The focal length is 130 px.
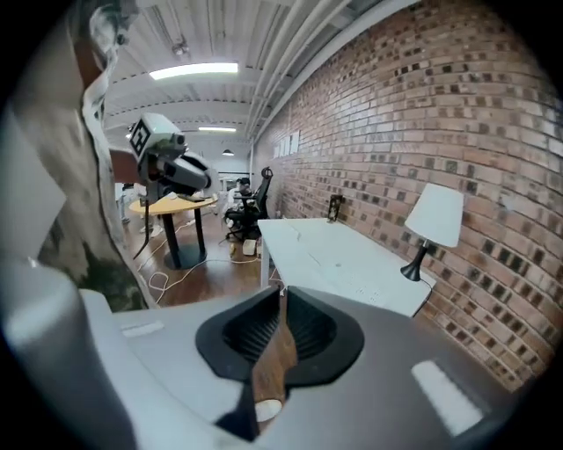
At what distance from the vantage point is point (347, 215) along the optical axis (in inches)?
34.09

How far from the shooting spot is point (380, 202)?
0.63 m

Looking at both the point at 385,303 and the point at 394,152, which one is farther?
the point at 394,152

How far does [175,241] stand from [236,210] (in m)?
0.90

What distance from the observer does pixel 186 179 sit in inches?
7.40

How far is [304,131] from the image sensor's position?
134.7 centimetres

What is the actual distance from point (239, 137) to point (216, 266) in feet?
14.72

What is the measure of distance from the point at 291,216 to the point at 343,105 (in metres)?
1.36

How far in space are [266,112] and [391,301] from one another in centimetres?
407.4

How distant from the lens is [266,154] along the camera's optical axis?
10.366ft

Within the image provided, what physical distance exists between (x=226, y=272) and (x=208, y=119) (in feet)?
16.29

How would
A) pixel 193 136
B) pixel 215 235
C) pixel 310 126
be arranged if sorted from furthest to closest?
pixel 193 136, pixel 215 235, pixel 310 126

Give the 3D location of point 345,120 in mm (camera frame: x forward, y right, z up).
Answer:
(787, 448, 744)

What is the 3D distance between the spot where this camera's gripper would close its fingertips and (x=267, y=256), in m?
0.82

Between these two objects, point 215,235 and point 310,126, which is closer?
point 310,126

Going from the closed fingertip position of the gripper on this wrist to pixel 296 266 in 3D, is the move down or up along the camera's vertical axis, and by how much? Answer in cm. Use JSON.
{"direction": "down", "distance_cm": 9.9}

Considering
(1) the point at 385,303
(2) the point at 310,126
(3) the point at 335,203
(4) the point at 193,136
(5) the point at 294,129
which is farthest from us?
(4) the point at 193,136

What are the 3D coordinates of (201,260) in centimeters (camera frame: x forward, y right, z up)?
(141.7, -98.6, -46.3)

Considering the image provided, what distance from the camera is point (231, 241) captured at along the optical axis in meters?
1.94

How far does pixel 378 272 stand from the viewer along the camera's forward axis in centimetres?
42.4

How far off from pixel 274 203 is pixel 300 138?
1362 mm

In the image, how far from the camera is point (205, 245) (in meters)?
1.73

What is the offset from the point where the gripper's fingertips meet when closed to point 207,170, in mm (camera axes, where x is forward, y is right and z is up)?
(103, -130, 146)

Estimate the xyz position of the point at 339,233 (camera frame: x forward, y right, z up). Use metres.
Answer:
(0.745, 0.328, -0.066)

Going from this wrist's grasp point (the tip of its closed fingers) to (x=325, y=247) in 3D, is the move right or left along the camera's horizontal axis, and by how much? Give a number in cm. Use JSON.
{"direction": "right", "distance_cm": 19.0}

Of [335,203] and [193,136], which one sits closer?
[335,203]

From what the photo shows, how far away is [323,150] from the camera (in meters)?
1.08
